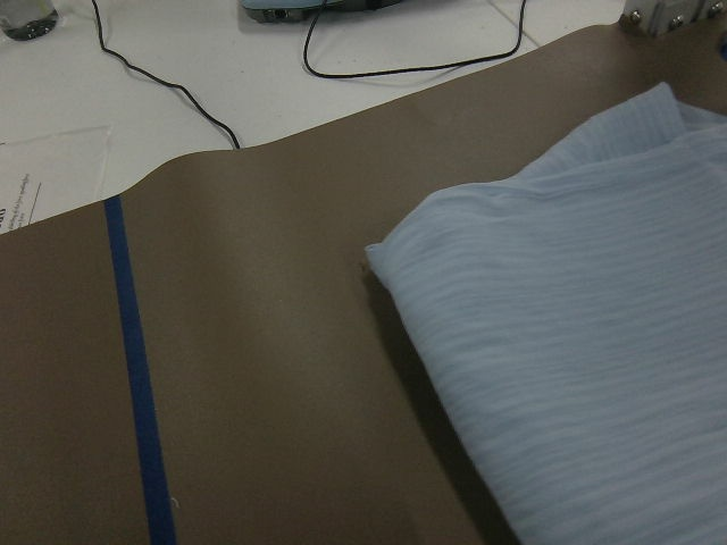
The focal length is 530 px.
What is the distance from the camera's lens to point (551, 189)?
0.971ft

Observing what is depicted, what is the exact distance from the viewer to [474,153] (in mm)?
319

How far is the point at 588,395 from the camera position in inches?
8.82

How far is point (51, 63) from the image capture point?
62.2 cm

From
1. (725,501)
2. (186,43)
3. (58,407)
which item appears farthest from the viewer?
(186,43)

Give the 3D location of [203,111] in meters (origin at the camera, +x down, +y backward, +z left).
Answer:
(-0.166, -0.536, 0.162)

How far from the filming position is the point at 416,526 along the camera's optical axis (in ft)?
0.673

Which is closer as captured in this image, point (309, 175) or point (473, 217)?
point (473, 217)

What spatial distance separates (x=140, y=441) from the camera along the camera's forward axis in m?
0.236

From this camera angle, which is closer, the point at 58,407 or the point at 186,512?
the point at 186,512

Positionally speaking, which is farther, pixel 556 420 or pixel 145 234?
pixel 145 234

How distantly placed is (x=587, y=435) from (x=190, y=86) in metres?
0.521

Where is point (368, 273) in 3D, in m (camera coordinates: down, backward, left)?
(-0.001, -0.276, -0.002)

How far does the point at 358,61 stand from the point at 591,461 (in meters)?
0.473

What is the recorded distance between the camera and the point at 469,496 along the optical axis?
0.687ft

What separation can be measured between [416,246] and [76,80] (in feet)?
1.715

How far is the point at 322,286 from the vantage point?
27.4 cm

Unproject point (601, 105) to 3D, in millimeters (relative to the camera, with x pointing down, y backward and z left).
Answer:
(-107, -332, -149)

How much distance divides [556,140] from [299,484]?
24.2 centimetres

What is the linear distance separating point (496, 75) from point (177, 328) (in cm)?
26.1

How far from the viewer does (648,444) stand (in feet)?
0.691

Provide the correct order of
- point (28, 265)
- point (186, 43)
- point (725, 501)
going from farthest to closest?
point (186, 43), point (28, 265), point (725, 501)

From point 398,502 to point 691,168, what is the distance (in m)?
0.240
